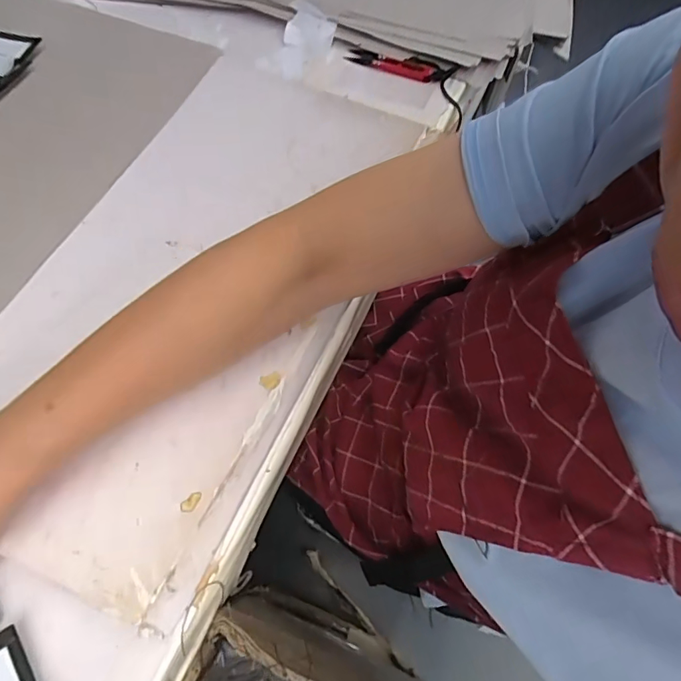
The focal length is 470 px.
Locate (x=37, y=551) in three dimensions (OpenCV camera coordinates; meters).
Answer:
(-0.181, 0.126, 0.282)

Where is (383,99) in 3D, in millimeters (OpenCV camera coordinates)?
(47, -260, 508)

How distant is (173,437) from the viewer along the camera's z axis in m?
0.31

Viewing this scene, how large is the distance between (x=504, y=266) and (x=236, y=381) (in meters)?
0.20

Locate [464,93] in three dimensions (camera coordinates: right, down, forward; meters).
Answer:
(0.139, -0.277, 0.530)

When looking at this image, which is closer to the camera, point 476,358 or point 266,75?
point 476,358

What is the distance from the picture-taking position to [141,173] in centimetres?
41.1

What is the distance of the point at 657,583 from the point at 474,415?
0.13 metres

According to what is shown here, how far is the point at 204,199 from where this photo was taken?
40.3 centimetres

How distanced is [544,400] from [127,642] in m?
0.28

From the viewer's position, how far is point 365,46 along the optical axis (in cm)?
53.2

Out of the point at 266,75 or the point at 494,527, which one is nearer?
the point at 494,527

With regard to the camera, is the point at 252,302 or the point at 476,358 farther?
the point at 476,358

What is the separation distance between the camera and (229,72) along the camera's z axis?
0.47 m

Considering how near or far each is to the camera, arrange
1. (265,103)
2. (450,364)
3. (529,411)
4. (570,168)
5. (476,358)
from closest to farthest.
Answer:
(570,168)
(529,411)
(476,358)
(450,364)
(265,103)

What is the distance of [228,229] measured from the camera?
400 mm

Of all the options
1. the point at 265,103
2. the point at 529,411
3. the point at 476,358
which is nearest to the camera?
the point at 529,411

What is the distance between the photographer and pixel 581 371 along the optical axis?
0.23 meters

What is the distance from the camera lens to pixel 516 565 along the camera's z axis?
26.4 centimetres

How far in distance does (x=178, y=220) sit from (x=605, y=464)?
350 millimetres

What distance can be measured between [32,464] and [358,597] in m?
0.82

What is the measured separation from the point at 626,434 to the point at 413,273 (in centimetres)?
14.5

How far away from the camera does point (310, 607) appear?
30.02 inches
